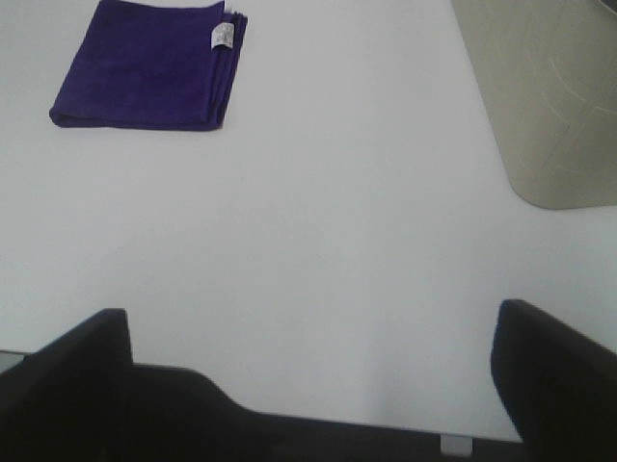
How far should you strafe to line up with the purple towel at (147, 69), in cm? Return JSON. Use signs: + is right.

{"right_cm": -15.3}

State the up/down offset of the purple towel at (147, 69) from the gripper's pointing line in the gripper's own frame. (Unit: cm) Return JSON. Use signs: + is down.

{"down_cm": -3.5}

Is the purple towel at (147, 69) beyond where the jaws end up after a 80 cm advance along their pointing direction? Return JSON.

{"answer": false}

